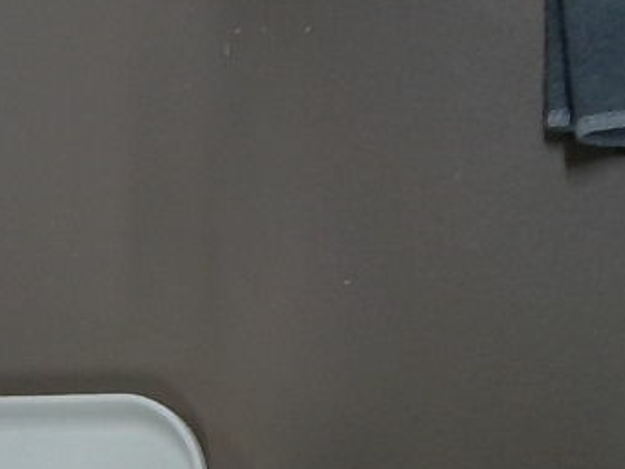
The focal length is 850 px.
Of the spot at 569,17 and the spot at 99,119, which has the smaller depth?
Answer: The spot at 569,17.
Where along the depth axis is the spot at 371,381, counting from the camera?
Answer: 12 inches.
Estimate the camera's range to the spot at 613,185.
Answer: 12 inches.
